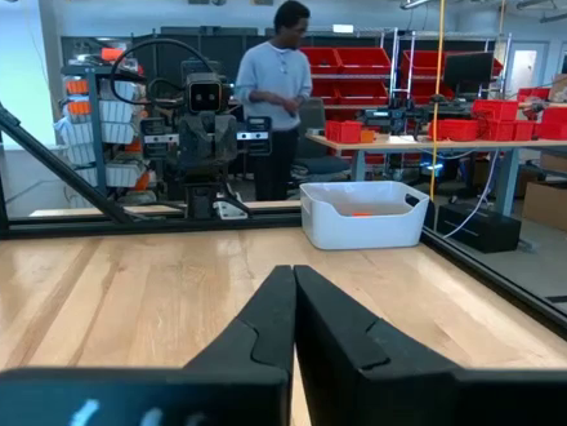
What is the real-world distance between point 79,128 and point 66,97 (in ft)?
0.786

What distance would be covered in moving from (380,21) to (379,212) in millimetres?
4970

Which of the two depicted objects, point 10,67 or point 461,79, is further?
point 10,67

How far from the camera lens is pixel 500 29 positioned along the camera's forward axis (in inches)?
193.83

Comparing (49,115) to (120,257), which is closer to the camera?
(120,257)

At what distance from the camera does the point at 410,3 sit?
498.3cm

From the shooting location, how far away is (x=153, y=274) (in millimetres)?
568

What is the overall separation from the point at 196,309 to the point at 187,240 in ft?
0.780

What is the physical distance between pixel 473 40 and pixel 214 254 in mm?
5163

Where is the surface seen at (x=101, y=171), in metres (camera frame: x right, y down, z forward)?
(-1.179, -0.270, 2.590)

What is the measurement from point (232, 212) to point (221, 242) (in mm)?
93

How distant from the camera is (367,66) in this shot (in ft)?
13.793

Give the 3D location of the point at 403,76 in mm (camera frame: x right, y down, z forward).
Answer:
(1254, -1430, 4458)

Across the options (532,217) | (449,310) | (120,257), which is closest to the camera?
(449,310)

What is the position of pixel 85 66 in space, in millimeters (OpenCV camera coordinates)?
(-1186, -877, 2384)

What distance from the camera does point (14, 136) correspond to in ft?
2.069

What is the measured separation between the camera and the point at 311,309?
82 mm

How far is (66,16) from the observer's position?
4.709 m

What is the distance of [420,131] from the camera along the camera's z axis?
2856mm

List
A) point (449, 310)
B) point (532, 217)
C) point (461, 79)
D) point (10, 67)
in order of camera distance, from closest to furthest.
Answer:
point (449, 310)
point (532, 217)
point (461, 79)
point (10, 67)

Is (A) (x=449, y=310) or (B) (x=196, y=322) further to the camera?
(A) (x=449, y=310)

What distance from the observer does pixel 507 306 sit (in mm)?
511

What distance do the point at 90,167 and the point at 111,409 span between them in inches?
112.83
